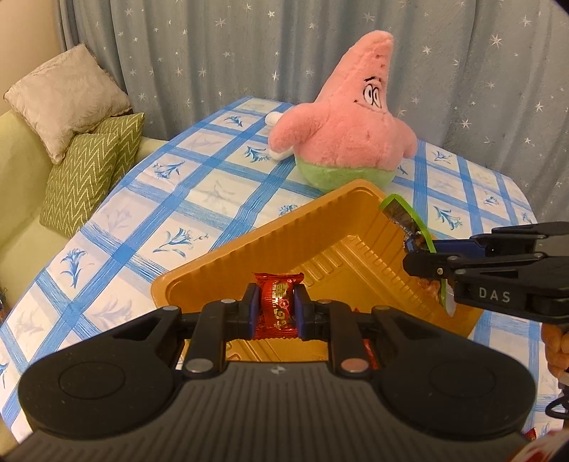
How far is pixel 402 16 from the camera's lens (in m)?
0.410

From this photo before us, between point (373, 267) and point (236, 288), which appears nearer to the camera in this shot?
point (236, 288)

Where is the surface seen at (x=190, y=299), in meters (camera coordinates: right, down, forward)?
(-0.083, 0.071, 0.236)

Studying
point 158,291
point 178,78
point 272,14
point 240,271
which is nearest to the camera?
point 158,291

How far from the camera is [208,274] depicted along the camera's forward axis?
236 mm

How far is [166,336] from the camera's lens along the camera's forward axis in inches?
2.95

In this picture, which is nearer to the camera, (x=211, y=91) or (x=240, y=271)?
(x=240, y=271)

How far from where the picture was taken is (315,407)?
0.151 feet

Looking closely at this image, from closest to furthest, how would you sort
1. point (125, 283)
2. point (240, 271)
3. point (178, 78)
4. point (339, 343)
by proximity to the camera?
1. point (339, 343)
2. point (240, 271)
3. point (125, 283)
4. point (178, 78)

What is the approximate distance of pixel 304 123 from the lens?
12.25 inches

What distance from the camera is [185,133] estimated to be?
0.518m

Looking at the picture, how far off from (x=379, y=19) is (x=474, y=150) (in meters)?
0.426

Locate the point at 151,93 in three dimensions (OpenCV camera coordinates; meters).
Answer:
(-0.499, -0.520, 0.867)

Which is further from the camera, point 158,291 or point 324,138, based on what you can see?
point 324,138

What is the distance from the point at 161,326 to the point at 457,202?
1.623 ft

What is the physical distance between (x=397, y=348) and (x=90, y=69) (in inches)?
49.44

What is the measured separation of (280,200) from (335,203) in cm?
10.8

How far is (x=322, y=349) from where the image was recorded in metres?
0.240

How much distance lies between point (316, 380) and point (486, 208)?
0.529 metres

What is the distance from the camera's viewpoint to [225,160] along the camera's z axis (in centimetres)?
45.0

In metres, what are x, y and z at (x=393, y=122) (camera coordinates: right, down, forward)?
(0.160, -0.142, 0.322)

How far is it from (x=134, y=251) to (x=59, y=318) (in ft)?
0.468

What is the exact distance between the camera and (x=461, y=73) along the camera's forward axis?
1.329 feet
